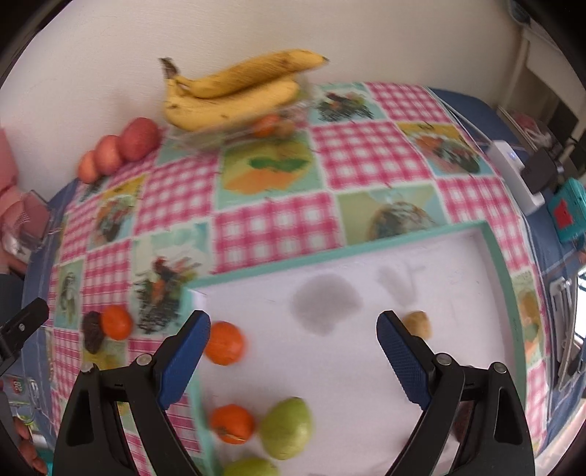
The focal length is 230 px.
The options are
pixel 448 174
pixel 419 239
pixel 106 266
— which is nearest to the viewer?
pixel 419 239

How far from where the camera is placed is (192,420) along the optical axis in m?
0.153

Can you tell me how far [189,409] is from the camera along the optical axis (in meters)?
0.158

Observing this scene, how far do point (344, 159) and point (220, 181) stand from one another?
142mm

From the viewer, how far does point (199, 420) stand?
0.432ft

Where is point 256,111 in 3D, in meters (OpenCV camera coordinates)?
(-0.040, -0.157, 0.215)

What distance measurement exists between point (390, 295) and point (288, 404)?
11.9 centimetres

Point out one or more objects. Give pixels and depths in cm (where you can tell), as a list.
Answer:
- tray [332,256]: 17.4 cm
- power strip [516,175]
- small brown fruit [416,324]: 14.5 cm

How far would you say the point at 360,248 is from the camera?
170 mm

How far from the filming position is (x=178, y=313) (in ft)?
0.643

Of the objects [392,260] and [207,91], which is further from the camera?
[207,91]

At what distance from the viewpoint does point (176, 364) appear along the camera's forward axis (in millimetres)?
70

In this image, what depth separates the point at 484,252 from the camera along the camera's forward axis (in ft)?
0.541

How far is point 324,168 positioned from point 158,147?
0.297 meters

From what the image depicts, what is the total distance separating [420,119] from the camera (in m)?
0.259

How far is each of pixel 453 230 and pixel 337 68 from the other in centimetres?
32.8

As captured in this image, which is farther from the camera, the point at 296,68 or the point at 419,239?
the point at 296,68

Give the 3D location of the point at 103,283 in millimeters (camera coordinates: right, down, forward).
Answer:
(-254, 42, 221)
